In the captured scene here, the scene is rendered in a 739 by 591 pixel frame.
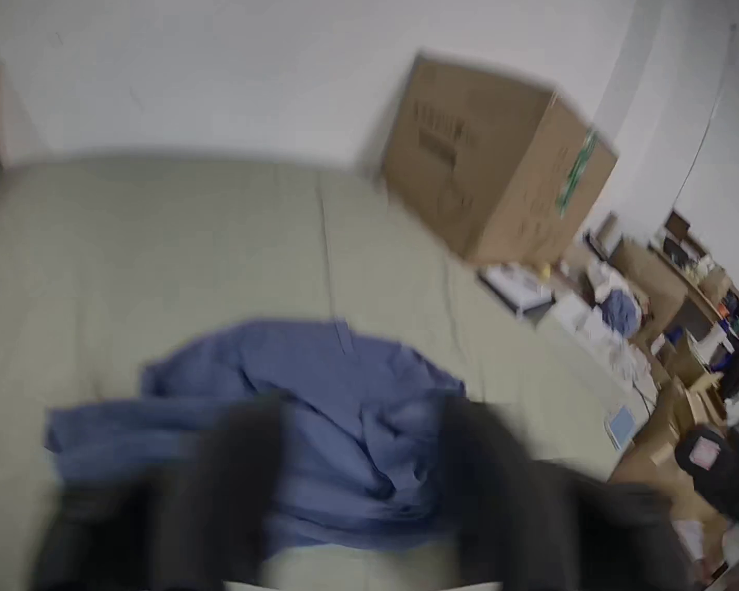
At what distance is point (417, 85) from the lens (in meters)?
0.86

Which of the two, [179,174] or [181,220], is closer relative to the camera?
[181,220]

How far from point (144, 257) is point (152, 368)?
23.1 cm

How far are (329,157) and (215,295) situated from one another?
813 millimetres

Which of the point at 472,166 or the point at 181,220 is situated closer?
the point at 181,220

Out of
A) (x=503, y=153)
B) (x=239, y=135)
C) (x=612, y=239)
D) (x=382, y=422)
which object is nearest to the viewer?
(x=382, y=422)

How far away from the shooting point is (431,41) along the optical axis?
79.9cm

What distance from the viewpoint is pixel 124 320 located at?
0.32 meters

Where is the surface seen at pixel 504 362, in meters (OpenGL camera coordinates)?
(0.259, -0.134, -0.527)

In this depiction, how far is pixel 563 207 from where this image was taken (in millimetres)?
765

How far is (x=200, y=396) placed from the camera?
0.28m

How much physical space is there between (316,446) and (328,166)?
93.1cm

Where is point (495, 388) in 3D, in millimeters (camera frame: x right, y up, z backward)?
(217, -164, -471)

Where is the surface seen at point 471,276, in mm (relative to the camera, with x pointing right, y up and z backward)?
(261, 47, -727)

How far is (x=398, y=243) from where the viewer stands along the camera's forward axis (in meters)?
0.72

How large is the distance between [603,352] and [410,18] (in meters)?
1.19

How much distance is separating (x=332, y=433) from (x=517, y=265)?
2.658 feet

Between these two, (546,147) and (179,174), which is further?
(179,174)

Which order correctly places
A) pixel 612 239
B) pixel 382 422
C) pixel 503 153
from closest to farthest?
pixel 382 422 < pixel 503 153 < pixel 612 239

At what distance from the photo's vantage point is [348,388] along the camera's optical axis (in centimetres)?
36.7

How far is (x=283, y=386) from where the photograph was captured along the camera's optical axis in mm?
329

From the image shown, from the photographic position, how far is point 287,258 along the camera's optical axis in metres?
0.54

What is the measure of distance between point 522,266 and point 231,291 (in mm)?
849
